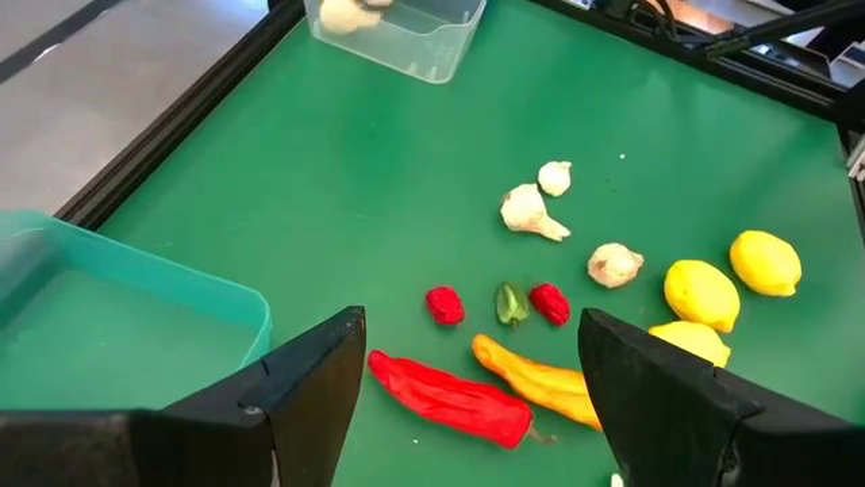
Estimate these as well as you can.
(1) Where should a robot be, left or right of the teal bin at <130, 329>, to pull it away from the side edge of the picture it's nearest?
A) right
B) left
Solution: A)
(2) If the two objects were actually the same size, which would look bigger in the image, the white garlic bulb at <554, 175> or the red pepper at <464, 405>?
A) the white garlic bulb
B) the red pepper
Solution: B)
(3) Would the red pepper at <464, 405> need a longer hook than the white garlic bulb to pull it in to the camera?
A) yes
B) no
Solution: B)
